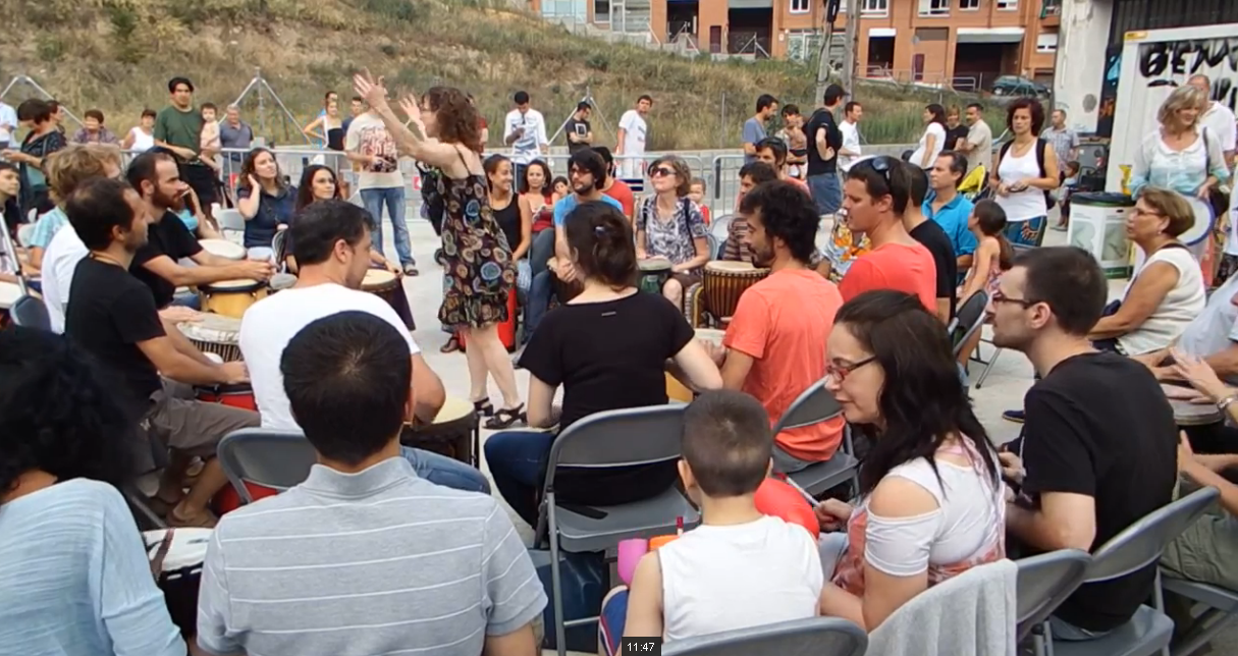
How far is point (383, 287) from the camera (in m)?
5.098
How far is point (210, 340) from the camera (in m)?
4.027
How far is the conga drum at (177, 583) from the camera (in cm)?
201.8
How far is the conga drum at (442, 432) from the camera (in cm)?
335.4
